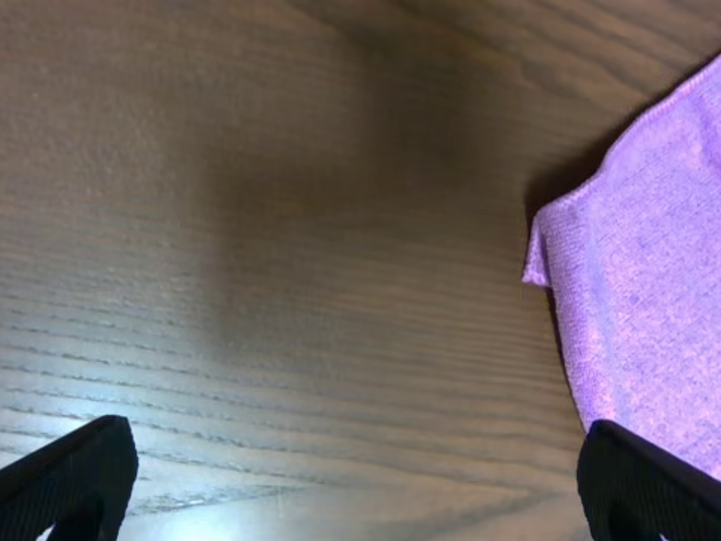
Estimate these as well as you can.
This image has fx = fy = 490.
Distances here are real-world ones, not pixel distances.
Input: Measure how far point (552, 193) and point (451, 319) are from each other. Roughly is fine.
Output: 0.07 metres.
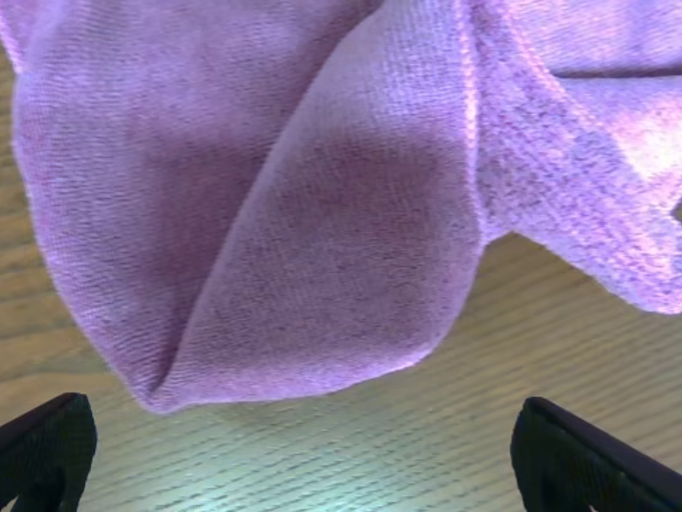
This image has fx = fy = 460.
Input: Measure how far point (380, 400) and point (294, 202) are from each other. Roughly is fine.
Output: 0.09 metres.
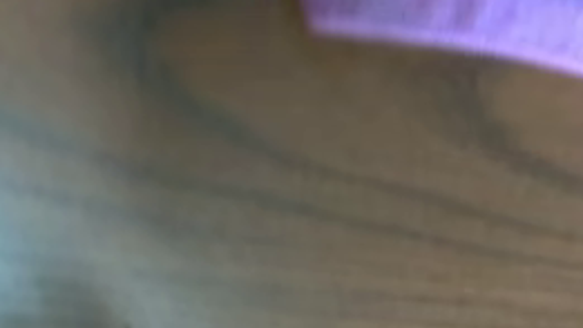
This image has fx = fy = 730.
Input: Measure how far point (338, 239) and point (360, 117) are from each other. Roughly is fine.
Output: 0.04 metres.
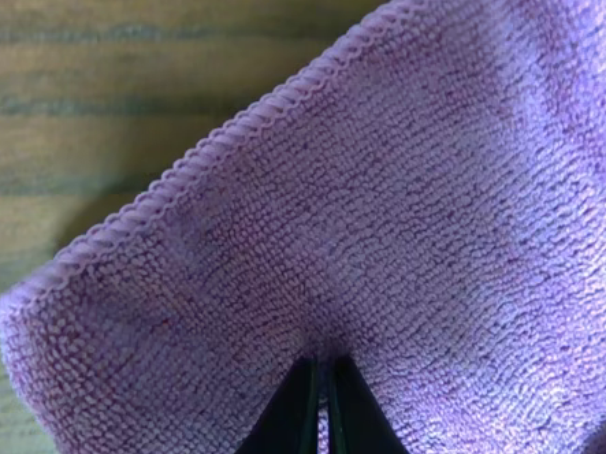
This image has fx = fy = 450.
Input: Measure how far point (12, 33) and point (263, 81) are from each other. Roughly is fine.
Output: 0.04 metres.
